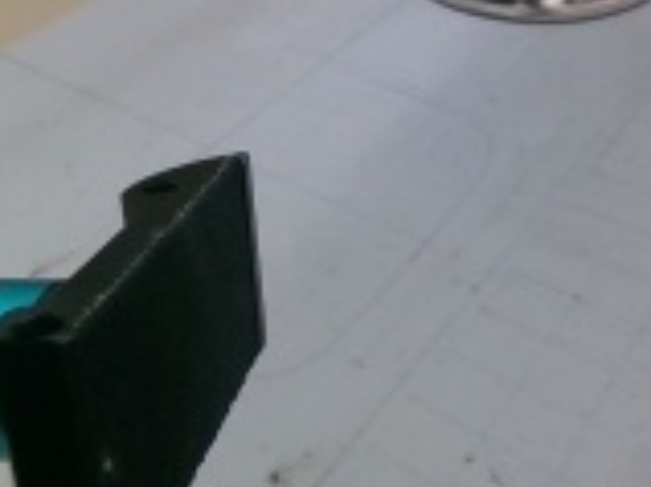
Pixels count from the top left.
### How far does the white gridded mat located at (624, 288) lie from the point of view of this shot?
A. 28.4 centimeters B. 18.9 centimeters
A.

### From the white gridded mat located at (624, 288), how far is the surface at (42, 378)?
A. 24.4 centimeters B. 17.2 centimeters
A.

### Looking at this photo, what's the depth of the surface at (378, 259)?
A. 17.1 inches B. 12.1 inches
B.

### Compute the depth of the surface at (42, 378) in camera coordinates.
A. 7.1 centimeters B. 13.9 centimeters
A.

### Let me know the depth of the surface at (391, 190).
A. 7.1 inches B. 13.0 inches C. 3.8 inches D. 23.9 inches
B.

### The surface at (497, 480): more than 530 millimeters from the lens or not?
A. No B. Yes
A.

